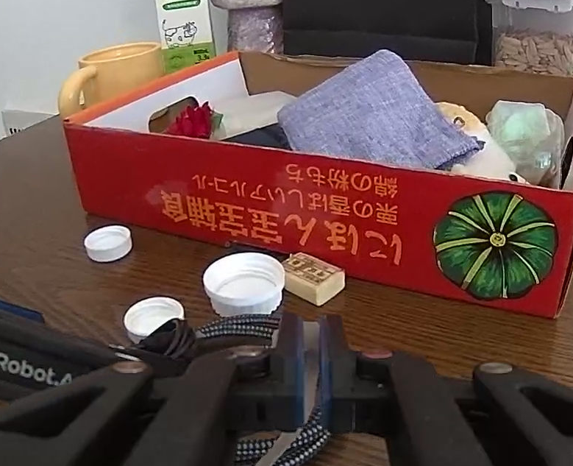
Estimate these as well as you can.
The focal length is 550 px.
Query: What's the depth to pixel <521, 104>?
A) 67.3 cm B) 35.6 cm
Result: B
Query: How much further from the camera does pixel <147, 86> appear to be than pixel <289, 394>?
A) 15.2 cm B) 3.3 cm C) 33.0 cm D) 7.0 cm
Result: C
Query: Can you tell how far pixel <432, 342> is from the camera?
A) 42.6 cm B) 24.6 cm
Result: B
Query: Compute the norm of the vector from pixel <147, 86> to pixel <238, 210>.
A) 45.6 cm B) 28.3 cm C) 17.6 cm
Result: C
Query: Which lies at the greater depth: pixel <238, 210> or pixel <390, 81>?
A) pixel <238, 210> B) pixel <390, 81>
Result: B
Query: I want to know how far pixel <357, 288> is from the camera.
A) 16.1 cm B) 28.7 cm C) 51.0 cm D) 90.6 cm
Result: B
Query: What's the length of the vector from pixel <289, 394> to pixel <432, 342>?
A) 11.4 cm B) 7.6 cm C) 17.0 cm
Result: C
